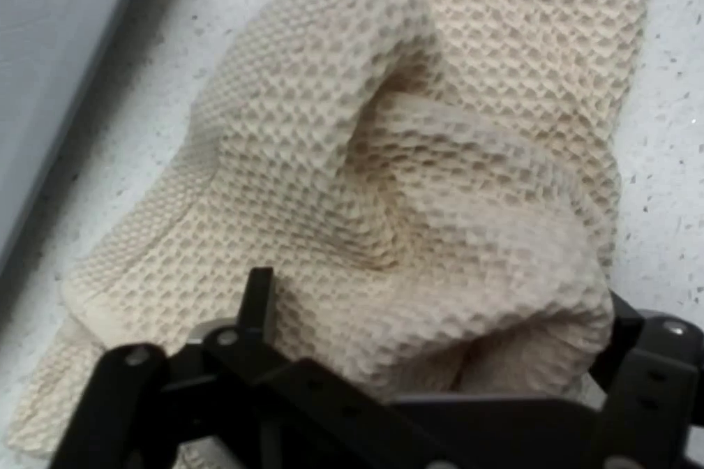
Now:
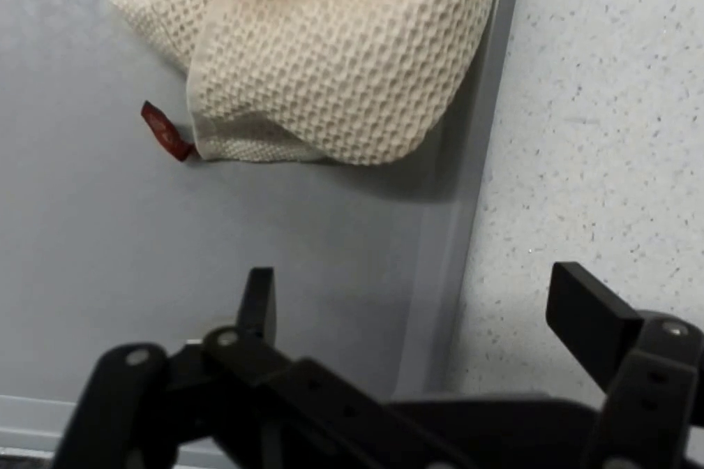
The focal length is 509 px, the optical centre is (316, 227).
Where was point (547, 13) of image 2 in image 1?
[217, 42]
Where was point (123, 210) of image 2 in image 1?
out of view
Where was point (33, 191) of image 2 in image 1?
out of view
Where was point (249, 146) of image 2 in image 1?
out of view
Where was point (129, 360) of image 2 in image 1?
on the gripper
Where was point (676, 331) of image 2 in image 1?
on the gripper
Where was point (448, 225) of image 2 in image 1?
out of view
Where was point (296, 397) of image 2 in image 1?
on the gripper
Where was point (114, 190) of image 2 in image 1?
out of view
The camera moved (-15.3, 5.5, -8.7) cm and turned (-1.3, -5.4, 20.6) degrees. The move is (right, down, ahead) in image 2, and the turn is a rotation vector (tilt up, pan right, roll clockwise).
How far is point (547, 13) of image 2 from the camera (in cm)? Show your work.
In image 1: (217, 42)
Lens distortion: small
Without the rotation = (217, 42) rotated by (1.3, 5.4, -20.6) degrees = (205, 71)
Parallax in x = 205 − 547 = -342 px
Pixels from centre = 205 − 316 = -111 px
Depth = (focal length × move right − pixels from centre × move ahead) / parallax = (509 × (-15.3) − (-111) × (-8.7)) / (-342) = (-7787.7 − 965.7) / (-342) = -8753.4 / (-342) = 25.6 cm
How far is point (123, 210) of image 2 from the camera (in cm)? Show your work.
In image 1: out of view, so can't triangulate
Estimated depth ≈ 26.6 cm
